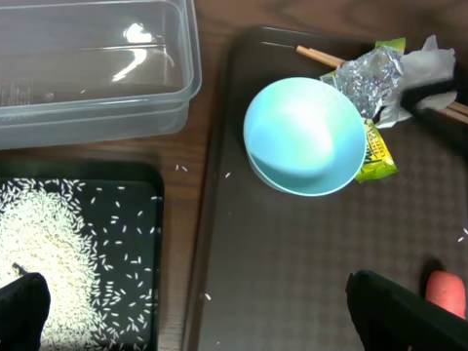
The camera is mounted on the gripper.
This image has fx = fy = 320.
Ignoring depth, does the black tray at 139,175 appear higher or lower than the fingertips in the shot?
Higher.

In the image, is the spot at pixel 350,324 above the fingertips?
No.

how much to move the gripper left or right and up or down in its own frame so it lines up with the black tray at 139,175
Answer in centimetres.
Left by 6.2 cm, down by 7.3 cm.

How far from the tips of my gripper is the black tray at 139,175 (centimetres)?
24.6 cm.

